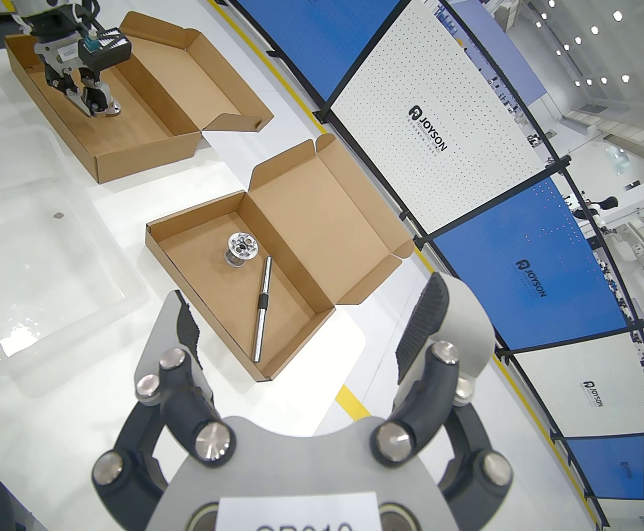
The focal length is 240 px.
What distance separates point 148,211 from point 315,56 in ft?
6.142

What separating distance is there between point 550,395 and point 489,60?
2.742 m

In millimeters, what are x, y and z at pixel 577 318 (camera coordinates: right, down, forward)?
(2022, 409, 1708)

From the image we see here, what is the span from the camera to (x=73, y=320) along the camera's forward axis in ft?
1.056

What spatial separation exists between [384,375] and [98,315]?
1.314 m

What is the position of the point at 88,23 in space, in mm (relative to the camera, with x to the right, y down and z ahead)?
(-324, -349, 294)

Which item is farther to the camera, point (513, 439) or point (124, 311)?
point (513, 439)

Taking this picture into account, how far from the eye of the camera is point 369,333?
54.08 inches

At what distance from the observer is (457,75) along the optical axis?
4.578ft

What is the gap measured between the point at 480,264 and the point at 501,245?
0.205 meters

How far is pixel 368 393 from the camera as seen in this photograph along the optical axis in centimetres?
122.0

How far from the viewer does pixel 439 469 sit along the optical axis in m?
1.295

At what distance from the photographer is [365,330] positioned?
1.359 meters

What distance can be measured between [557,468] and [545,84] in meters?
4.762

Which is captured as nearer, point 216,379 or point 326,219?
point 216,379

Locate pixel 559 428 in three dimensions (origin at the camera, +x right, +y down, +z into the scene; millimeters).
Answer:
(2322, 1548, 2068)

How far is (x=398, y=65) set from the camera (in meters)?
1.493

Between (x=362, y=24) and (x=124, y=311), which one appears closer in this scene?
(x=124, y=311)

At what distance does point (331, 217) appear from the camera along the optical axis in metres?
0.539

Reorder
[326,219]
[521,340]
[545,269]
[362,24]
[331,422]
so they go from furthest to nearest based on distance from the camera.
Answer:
[521,340] > [545,269] > [362,24] > [331,422] > [326,219]

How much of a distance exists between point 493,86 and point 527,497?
2907mm

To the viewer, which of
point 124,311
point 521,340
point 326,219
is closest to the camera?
point 124,311

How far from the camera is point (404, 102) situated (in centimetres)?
159.1
